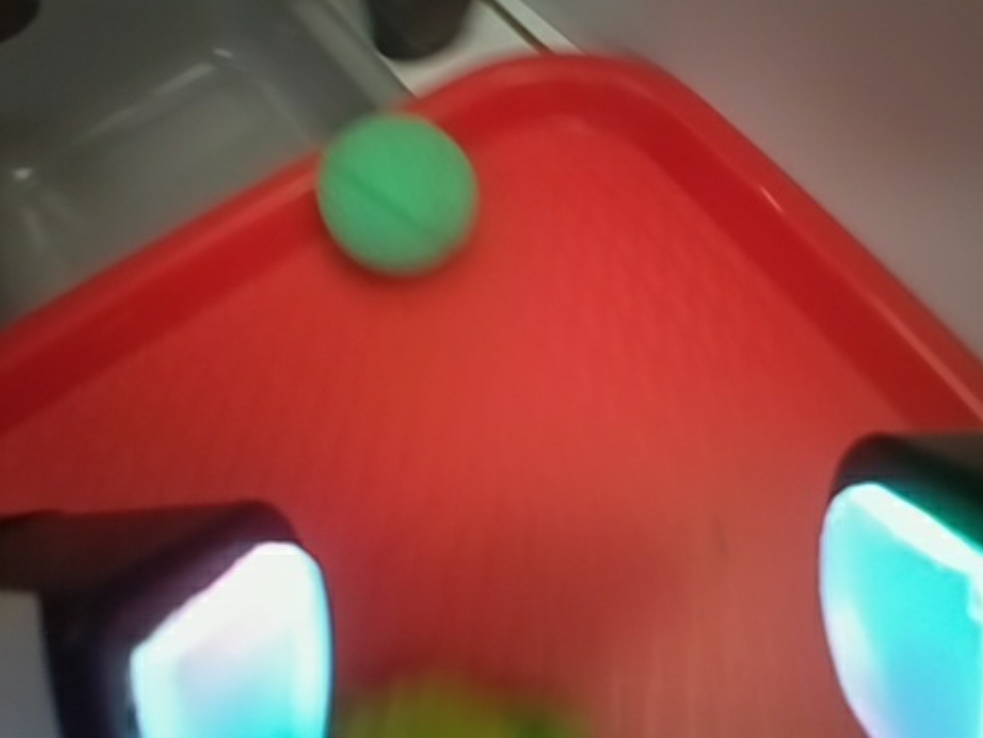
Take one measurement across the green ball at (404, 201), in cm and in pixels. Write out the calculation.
True span ≈ 4.1 cm
Edge pixels: (338, 135), (454, 251)
Span in pixels = √((454 - 338)² + (251 - 135)²) = 164 px
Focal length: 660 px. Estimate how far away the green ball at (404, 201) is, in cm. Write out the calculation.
Distance = focal length · true span / span in pixels = 660 · 4.1 / 164 = 16.5 cm
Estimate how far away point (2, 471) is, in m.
0.152
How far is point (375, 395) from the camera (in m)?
0.165
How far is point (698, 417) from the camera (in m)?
0.166
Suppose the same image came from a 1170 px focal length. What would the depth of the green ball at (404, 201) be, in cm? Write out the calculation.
Distance = focal length · true span / span in pixels = 1170 · 4.1 / 164 = 29.2 cm
